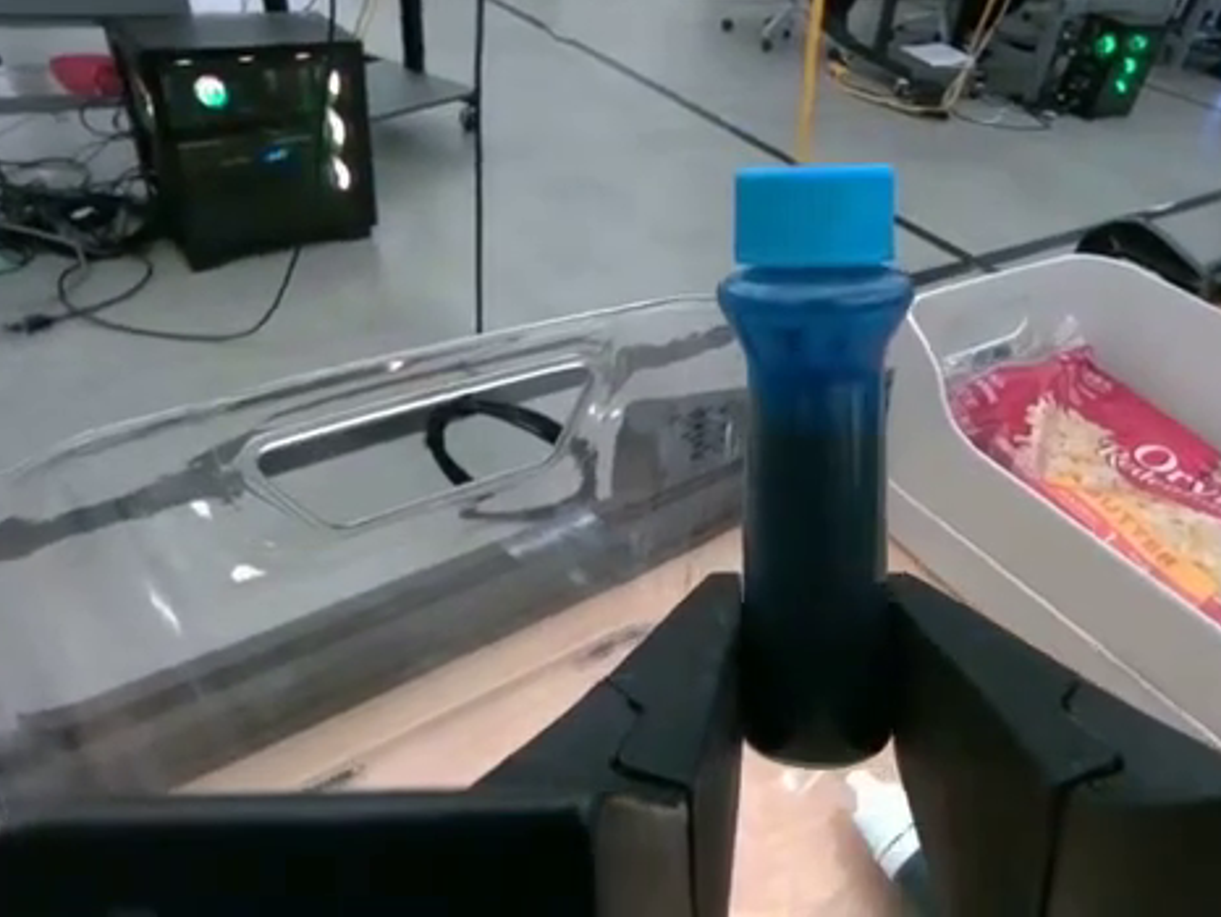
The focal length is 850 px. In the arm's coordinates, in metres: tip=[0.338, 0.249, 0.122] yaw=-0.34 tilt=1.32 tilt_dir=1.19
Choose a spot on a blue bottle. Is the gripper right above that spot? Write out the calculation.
Blue bottle: at (805, 472)
Going straight down, the gripper lands at: (806, 601)
Error right in the picture ≈ -0.006 m
Error up in the picture ≈ -0.006 m (measured in the arm's xy plane; from this camera angle, the point appears above the landing spot)
Picture right, in the arm's axes = (cos(yaw), sin(yaw)) = (cos(-0.34), sin(-0.34)) = (0.943, -0.333)
Picture up, in the arm's axes = (-sin(yaw), cos(yaw)) = (0.333, 0.943)
Move = error right · picture right + error up · picture up = -0.006 · (0.943, -0.333) + (-0.006) · (0.333, 0.943) = (-0.008, -0.004) m
Goal = tip + move = (0.338, 0.249) + (-0.008, -0.004) = (0.330, 0.245) m
Length of the move = √((-0.008)² + (-0.004)²) = 0.009 m
Lined up (within 0.02 m)? 0.009 < 0.02, so yes
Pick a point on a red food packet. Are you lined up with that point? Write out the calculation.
Red food packet: at (1206, 522)
Going straight down, the gripper lands at: (806, 601)
Error right in the picture ≈ 0.162 m
Error up in the picture ≈ 0.138 m
Picture right, in the arm's axes = (cos(yaw), sin(yaw)) = (cos(-0.34), sin(-0.34)) = (0.943, -0.333)
Picture up, in the arm's axes = (-sin(yaw), cos(yaw)) = (0.333, 0.943)
Move = error right · picture right + error up · picture up = 0.162 · (0.943, -0.333) + 0.138 · (0.333, 0.943) = (0.199, 0.076) m
Goal = tip + move = (0.338, 0.249) + (0.199, 0.076) = (0.537, 0.325) m
Length of the move = √(0.199² + 0.076²) = 0.213 m
Lined up (within 0.02 m)? 0.213 ≥ 0.02, so no
